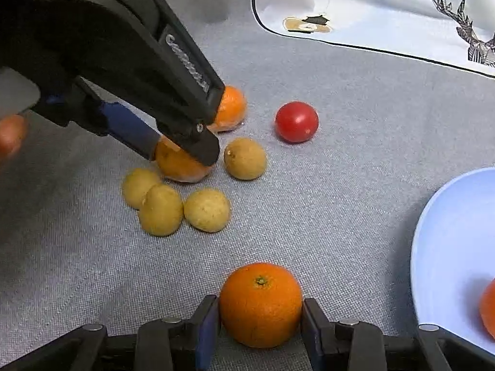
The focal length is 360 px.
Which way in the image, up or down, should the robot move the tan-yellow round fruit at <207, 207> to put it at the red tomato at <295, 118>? up
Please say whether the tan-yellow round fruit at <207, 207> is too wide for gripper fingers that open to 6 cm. no
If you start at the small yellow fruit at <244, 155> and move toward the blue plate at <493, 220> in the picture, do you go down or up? down
